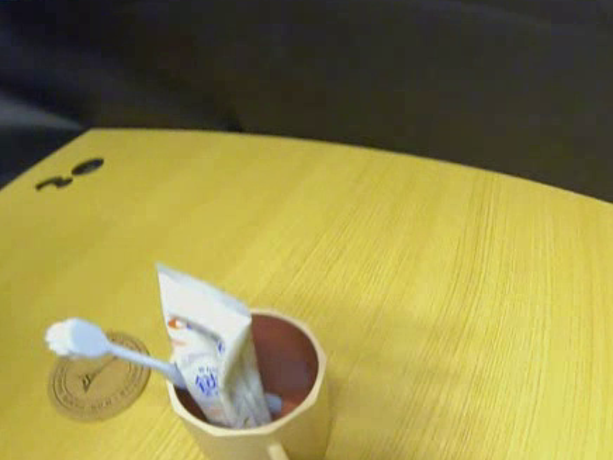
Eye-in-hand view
When point 353,201 and point 482,263 are compared by camera distance, the farther is point 353,201.
The direct distance between point 103,96 and point 353,201 works out to 19 inches.
The vector from point 482,263 to point 31,301 has a length of 17 inches.
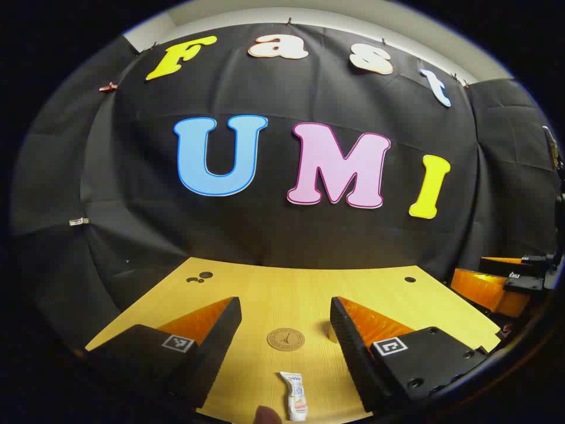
The direct distance between point 445,201 and point 402,191 works out to 10 inches.
The vector from point 172,94 to point 443,287 has a length of 56 inches.
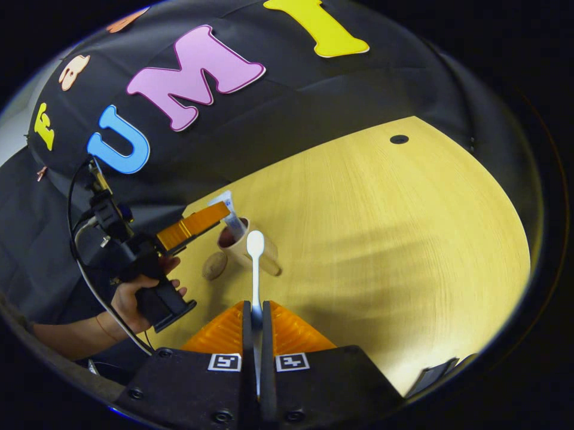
The direct distance between point 197,280 and point 393,213 works out to 19 inches.
The vector from point 359,265 to point 194,119 has a length of 24 inches.
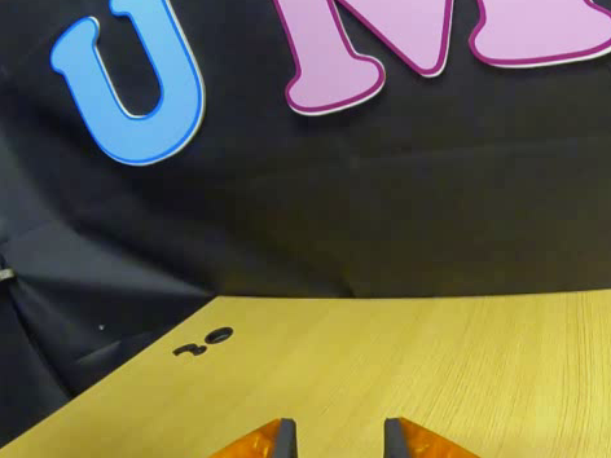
The direct distance between point 13,360 and point 486,141 works out to 44 inches.
The vector from point 510,229 to point 171,408 has a length of 20 inches.
